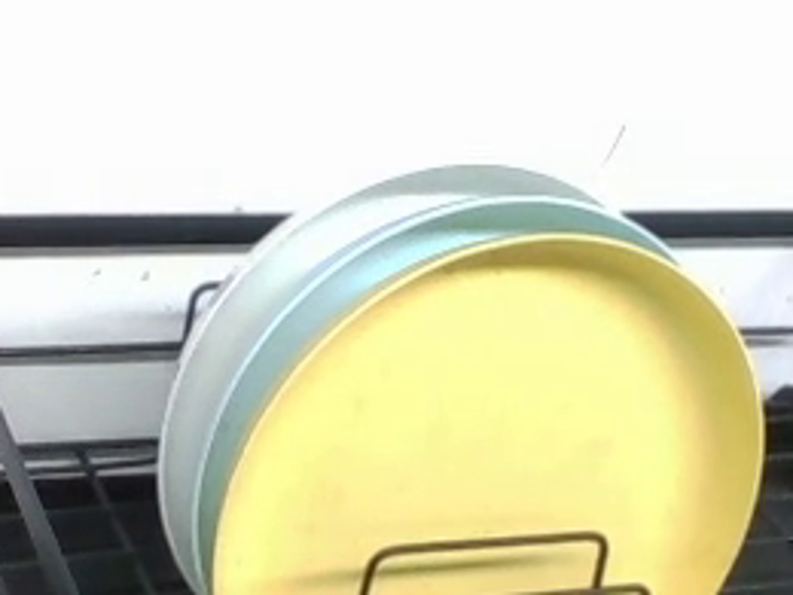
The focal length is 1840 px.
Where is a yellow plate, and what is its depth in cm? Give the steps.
Pixel: (486, 465)
Endpoints: (215, 572), (753, 382)
Span in the image = sqrt((753 - 215)^2 + (572 - 382)^2) = 571 px
Actual span: about 19.8 cm
Distance = focal length * actual span / span in the image = 1840 * 19.8 / 571 = 63.8 cm
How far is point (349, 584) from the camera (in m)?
0.62
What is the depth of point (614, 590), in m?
0.64
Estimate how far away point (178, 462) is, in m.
0.60
